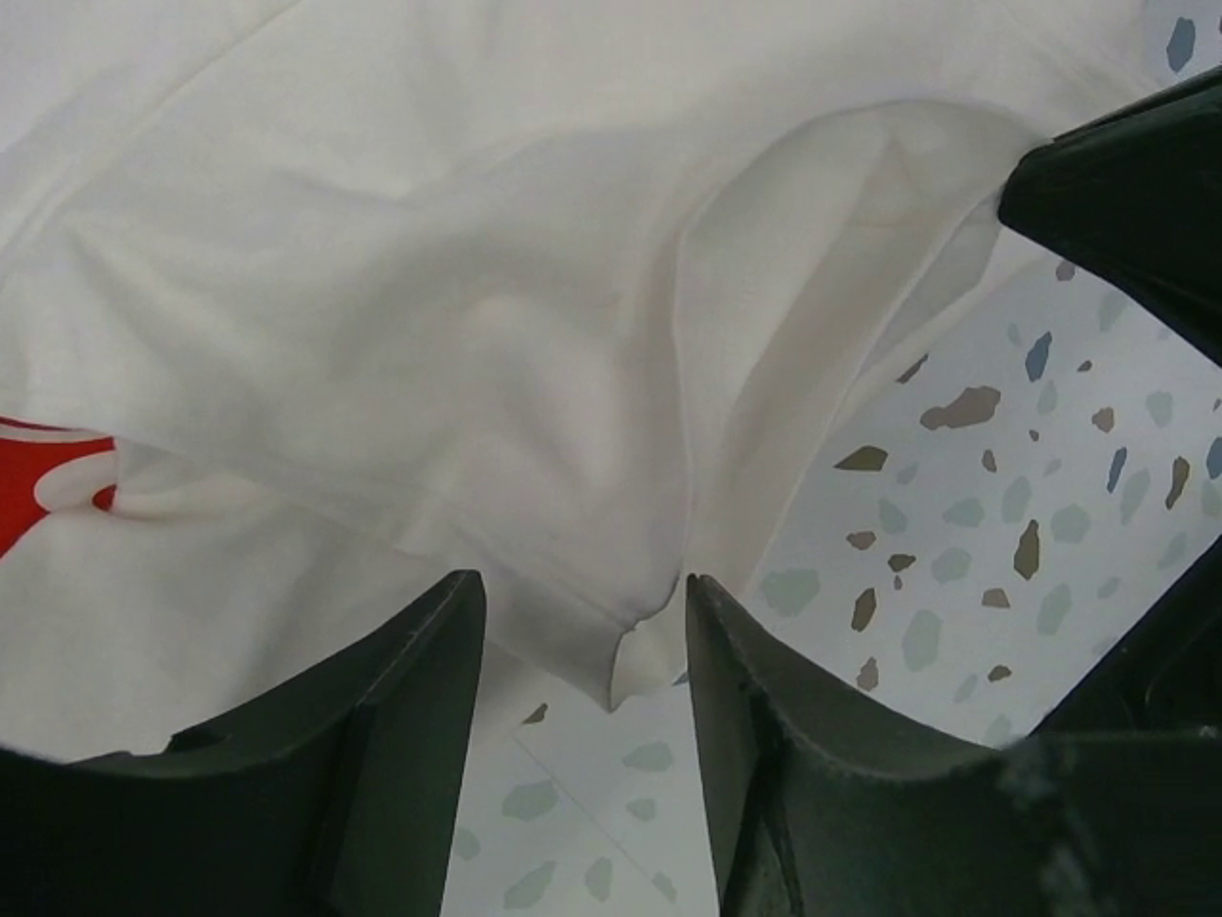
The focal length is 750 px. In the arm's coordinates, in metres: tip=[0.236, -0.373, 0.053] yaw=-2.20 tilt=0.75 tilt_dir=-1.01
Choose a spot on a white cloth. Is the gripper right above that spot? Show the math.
White cloth: at (524, 287)
Spot straight below the gripper: (556, 559)
Gap right in the image ≈ -0.007 m
Gap up in the image ≈ 0.059 m
Image right, in the arm's axes = (cos(yaw), sin(yaw)) = (cos(-2.20), sin(-2.20)) = (-0.589, -0.808)
Image up, in the arm's axes = (-sin(yaw), cos(yaw)) = (0.808, -0.589)
Move = gap right × image right + gap up × image up = -0.007 × (-0.589, -0.808) + 0.059 × (0.808, -0.589) = (0.052, -0.029) m
Target = tip + move = (0.236, -0.373) + (0.052, -0.029) = (0.288, -0.402) m
Length of the move = √(0.052² + (-0.029)²) = 0.060 m
Lined up (within 0.02 m)? 0.060 ≥ 0.02, so no
